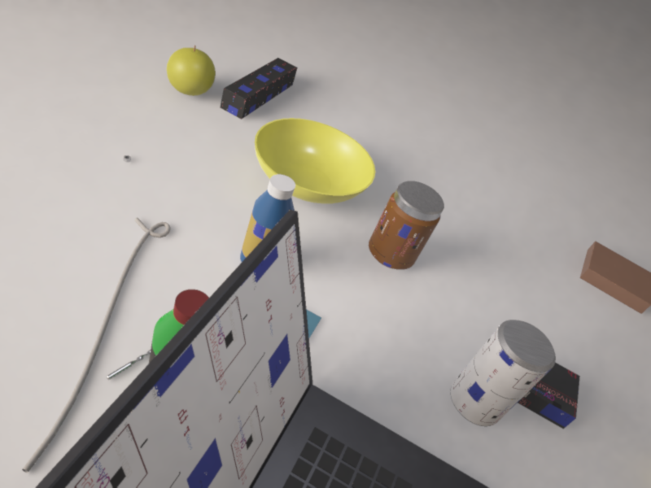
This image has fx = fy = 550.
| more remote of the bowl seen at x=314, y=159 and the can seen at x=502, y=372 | The bowl. |
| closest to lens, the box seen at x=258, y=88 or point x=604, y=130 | The box seen at x=258, y=88. |
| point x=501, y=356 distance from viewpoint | 57cm. |
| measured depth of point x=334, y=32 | 134cm. |
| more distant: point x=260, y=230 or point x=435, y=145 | Point x=435, y=145. |
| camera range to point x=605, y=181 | 120cm. |
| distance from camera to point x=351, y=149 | 91cm. |
